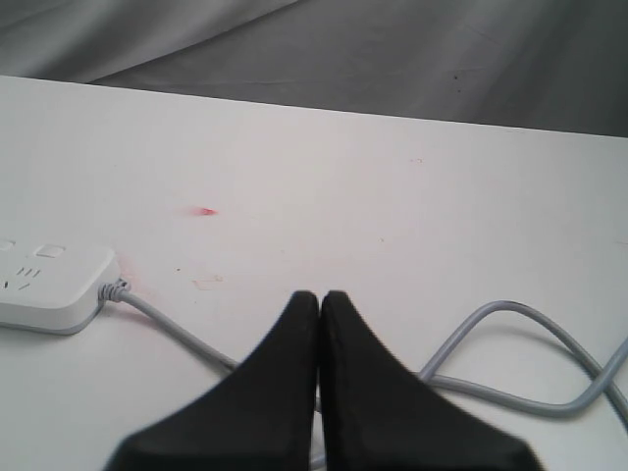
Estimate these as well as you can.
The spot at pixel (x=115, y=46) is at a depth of 125.6cm.
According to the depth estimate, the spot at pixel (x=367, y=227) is 46.1cm from the camera.
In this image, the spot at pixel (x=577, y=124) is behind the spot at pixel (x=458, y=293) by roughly 81.4cm.
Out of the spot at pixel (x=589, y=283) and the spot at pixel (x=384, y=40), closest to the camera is the spot at pixel (x=589, y=283).
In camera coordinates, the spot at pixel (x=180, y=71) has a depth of 128.0cm.
